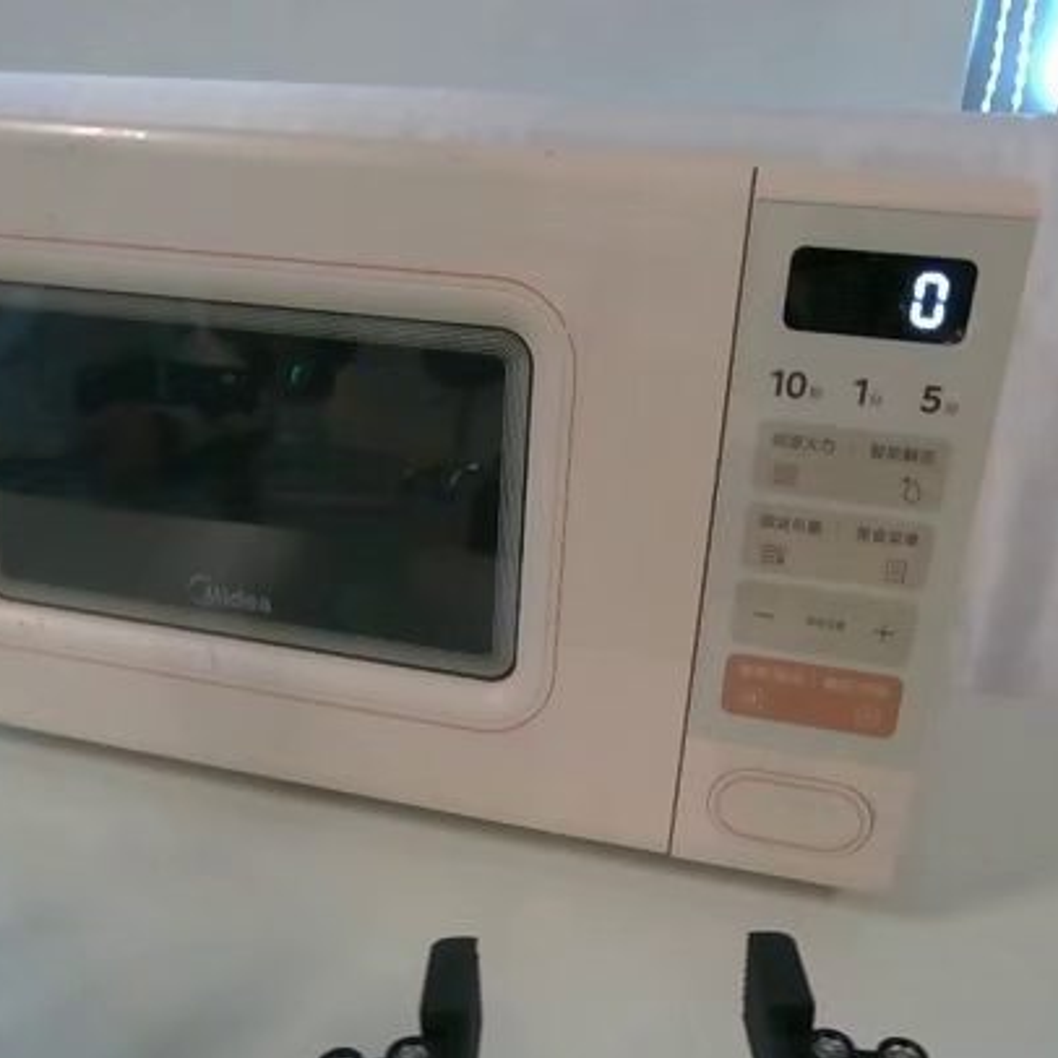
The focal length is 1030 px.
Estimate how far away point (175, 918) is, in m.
0.350
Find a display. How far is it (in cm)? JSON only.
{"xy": [879, 295], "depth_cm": 29.6}
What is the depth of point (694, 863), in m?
0.403
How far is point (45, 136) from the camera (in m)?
0.334
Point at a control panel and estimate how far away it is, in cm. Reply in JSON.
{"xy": [840, 522], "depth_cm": 32.2}
